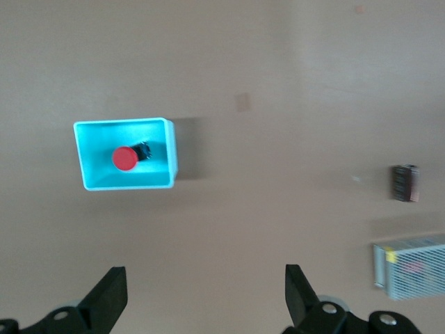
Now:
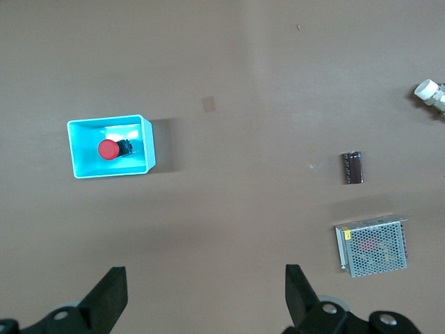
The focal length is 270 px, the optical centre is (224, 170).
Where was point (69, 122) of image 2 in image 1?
[75, 124]
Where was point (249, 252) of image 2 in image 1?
[278, 267]
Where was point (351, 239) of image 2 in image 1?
[393, 260]
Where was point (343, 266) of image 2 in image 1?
[379, 285]
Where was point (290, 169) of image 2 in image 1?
[332, 181]
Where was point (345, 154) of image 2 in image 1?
[397, 167]
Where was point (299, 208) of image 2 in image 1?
[337, 223]
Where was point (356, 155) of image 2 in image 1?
[411, 170]
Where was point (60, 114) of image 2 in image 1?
[63, 107]
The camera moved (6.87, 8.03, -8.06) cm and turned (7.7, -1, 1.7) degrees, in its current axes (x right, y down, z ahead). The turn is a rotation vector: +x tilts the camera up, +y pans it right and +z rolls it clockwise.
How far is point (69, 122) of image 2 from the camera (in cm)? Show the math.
Same point in image 1: (75, 124)
Lens distortion: small
Without the rotation = (75, 124) rotated by (-7.7, 1, -1.7) degrees = (82, 165)
Shift in y = 165 - 122 = 43 px
Pixels from centre = 165 - 170 = -5 px
Depth = (focal length * move down - pixels from centre * move ahead) / shift = (270 * 8.03 - (-5) * (-8.06)) / 43 = (2168.1 - 40.3) / 43 = 2127.8 / 43 = 49.5 cm
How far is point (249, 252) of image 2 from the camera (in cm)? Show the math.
Same point in image 1: (278, 267)
Lens distortion: small
Without the rotation = (278, 267) rotated by (-7.7, 1, -1.7) degrees = (290, 309)
Shift in y = 309 - 252 = 57 px
Pixels from centre = 309 - 170 = 139 px
Depth = (focal length * move down - pixels from centre * move ahead) / shift = (270 * 8.03 - 139 * (-8.06)) / 57 = (2168.1 - (-1120.34)) / 57 = 3288.44 / 57 = 57.7 cm
